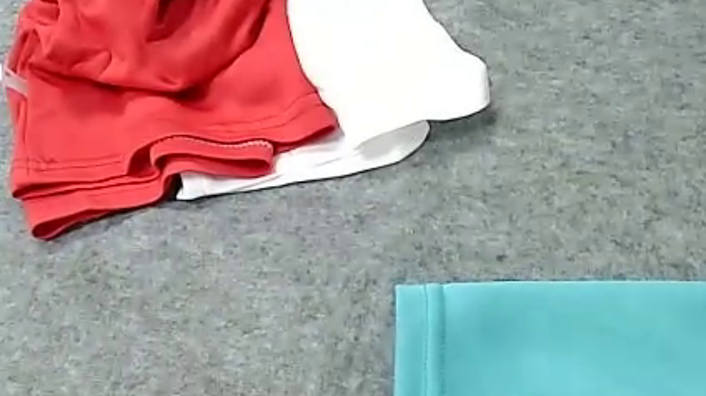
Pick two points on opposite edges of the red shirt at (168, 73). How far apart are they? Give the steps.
True span ~ 16.8 cm
Edge pixels: (15, 73), (302, 73)
Span in the image = 302 - 15 = 287 px
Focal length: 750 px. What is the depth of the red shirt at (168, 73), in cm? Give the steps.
Distance = focal length * true span / span in the image = 750 * 16.8 / 287 = 43.9 cm
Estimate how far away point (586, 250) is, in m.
0.353
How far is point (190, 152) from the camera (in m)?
0.386
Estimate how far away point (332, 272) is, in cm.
34.8
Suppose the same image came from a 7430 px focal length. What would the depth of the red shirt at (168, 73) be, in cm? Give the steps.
Distance = focal length * true span / span in the image = 7430 * 16.8 / 287 = 434.9 cm
